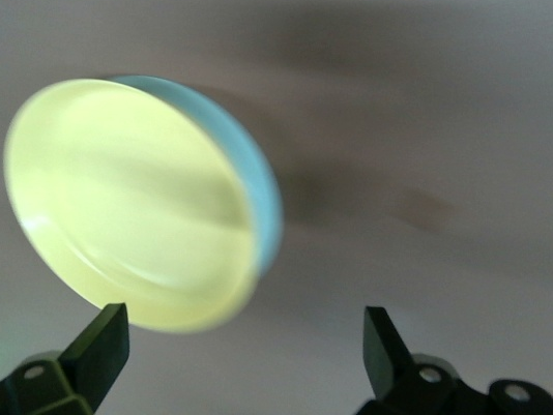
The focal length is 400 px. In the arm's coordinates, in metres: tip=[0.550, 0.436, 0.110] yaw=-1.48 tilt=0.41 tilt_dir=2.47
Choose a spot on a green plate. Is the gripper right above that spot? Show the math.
Green plate: at (261, 181)
Where the gripper would land: (306, 194)
Error right in the picture ≈ -0.026 m
Error up in the picture ≈ 0.013 m
Picture right, in the arm's axes = (cos(yaw), sin(yaw)) = (cos(-1.48), sin(-1.48)) = (0.091, -0.996)
Picture up, in the arm's axes = (-sin(yaw), cos(yaw)) = (0.996, 0.091)
Move = error right × picture right + error up × picture up = -0.026 × (0.091, -0.996) + 0.013 × (0.996, 0.091) = (0.011, 0.027) m
New position = tip + move = (0.550, 0.436) + (0.011, 0.027) = (0.561, 0.463) m
Length of the move = √(0.011² + 0.027²) = 0.029 m
Lined up (within 0.02 m)? 0.029 ≥ 0.02, so no
